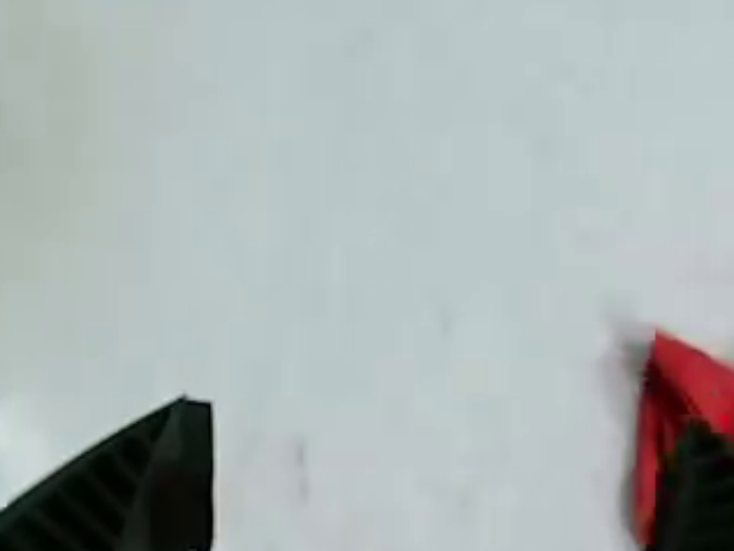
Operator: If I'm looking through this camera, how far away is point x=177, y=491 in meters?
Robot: ~0.121 meters
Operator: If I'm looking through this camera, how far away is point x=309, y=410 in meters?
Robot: ~0.320 meters
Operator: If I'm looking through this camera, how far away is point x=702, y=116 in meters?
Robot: ~0.356 meters
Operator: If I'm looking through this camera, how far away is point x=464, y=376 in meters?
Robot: ~0.326 meters
